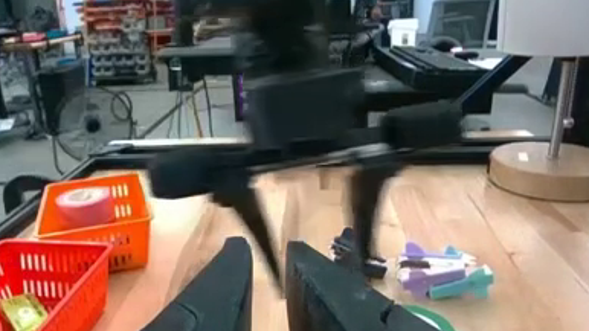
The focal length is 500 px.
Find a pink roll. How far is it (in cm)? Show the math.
Pixel: (84, 203)
Edges: (60, 211), (111, 203)
Span in pixels = sqrt((111 - 60)^2 + (211 - 203)^2) = 52 px
True span: about 5.9 cm
Distance from the camera = focal length * true span / span in pixels = 500 * 5.9 / 52 = 56.7 cm
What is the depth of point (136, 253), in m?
0.546
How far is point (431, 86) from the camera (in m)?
0.960
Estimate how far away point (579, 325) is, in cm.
41.5
